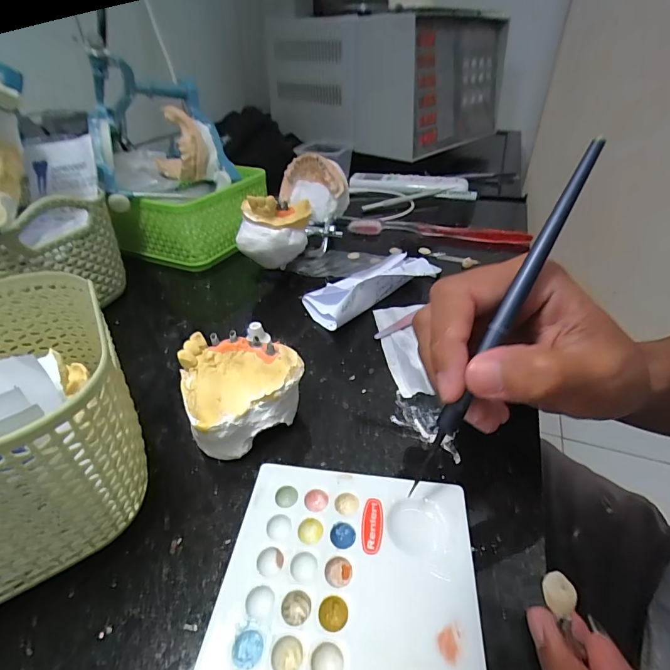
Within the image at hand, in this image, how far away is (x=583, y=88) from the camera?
3.373ft

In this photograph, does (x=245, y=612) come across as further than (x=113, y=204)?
No

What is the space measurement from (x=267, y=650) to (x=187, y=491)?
0.082 meters

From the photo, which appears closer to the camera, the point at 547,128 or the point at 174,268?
the point at 174,268

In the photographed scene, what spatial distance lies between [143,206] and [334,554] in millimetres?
331

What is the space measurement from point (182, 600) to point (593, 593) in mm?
395

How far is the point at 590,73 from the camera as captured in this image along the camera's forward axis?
1.011 metres

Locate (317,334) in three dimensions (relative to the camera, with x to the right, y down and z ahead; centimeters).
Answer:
(-1.3, 0.0, 28.8)

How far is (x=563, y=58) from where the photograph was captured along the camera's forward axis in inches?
38.25

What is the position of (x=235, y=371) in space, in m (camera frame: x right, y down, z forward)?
(-0.055, 0.020, 0.215)

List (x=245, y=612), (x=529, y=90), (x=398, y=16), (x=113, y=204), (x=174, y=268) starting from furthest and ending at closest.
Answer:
(x=529, y=90) > (x=398, y=16) > (x=174, y=268) > (x=113, y=204) > (x=245, y=612)

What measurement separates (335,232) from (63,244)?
0.693 ft

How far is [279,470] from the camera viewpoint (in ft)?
0.602

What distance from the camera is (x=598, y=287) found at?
1276mm

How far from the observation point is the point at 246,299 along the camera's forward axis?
1.395 feet

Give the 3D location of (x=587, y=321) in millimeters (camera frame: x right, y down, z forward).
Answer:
(106, -6, 162)

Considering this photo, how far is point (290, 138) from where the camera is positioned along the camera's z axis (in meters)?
0.807

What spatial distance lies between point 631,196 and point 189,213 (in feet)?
4.418

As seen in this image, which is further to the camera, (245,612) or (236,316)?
(236,316)

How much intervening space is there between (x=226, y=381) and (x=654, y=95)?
1.425 metres

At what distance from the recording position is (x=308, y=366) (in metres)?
0.260

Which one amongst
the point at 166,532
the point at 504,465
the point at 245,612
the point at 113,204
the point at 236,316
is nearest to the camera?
the point at 245,612

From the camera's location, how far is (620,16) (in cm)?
96.2
